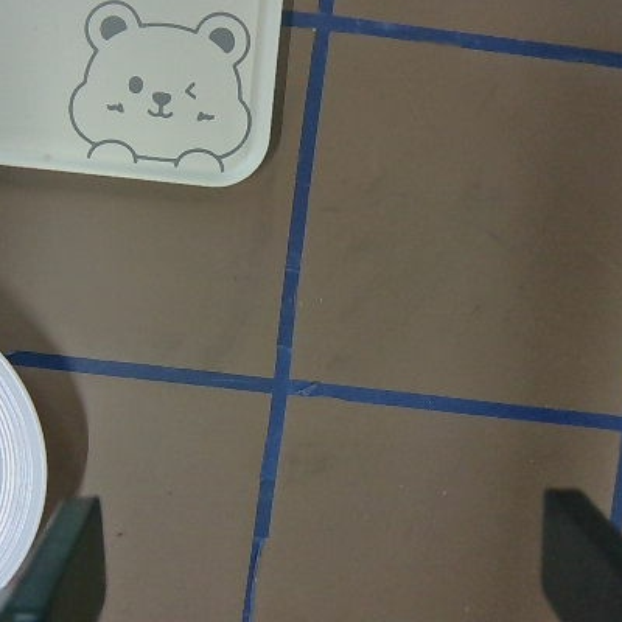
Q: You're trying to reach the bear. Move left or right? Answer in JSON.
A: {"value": "left"}
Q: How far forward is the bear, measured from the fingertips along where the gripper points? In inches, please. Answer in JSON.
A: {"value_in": 12.6}
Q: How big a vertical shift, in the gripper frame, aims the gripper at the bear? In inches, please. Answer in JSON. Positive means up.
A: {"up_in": 4.8}
